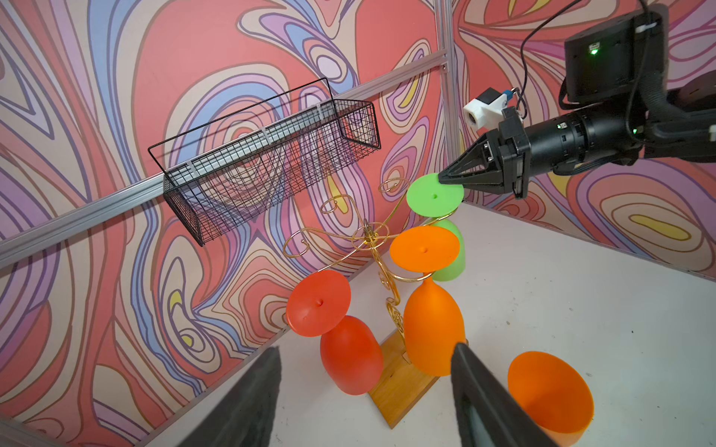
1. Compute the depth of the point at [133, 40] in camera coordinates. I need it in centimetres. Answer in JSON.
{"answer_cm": 40.9}
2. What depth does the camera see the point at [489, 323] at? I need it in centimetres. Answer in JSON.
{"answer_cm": 54.3}
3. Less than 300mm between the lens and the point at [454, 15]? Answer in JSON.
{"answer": false}
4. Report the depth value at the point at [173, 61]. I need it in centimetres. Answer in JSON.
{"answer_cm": 44.3}
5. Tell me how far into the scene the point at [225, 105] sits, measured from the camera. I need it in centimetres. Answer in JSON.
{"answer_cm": 50.6}
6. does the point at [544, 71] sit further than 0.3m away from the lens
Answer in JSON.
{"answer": true}
